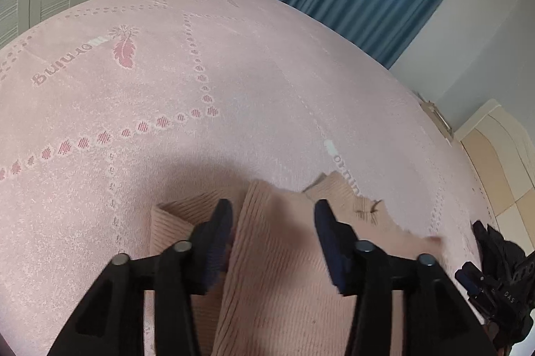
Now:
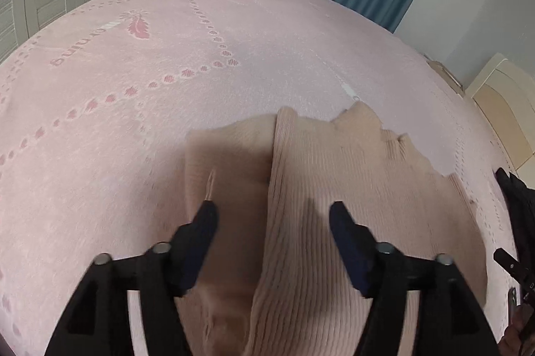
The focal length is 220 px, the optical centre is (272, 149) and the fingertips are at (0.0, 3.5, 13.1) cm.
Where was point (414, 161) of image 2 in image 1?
[386, 230]
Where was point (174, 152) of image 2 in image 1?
[140, 218]
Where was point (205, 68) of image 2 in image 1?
[181, 118]
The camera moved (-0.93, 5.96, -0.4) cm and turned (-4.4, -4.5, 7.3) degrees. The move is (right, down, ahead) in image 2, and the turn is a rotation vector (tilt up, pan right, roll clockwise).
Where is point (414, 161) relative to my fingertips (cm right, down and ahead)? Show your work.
In image 1: (386, 230)
Lens distortion: too large to triangulate
Depth by eye ≈ 27.9 cm
Right of the camera ≈ 21.3 cm
Down from the camera ≈ 1.9 cm
From the fingertips = (right, down, depth) - fingertips = (21.3, 1.9, 27.9) - (0.0, 3.5, 13.1) = (21.3, -1.6, 14.8) cm
Between the fingers? no
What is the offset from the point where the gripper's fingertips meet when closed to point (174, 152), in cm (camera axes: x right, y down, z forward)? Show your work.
In image 1: (140, 218)
Lens distortion: too large to triangulate
Depth by eye ≈ 18.1 cm
Right of the camera ≈ -8.7 cm
Down from the camera ≈ 0.3 cm
From the fingertips = (right, down, depth) - fingertips = (-8.7, 0.3, 18.1) - (0.0, 3.5, 13.1) = (-8.7, -3.2, 5.0) cm
Between the fingers? no
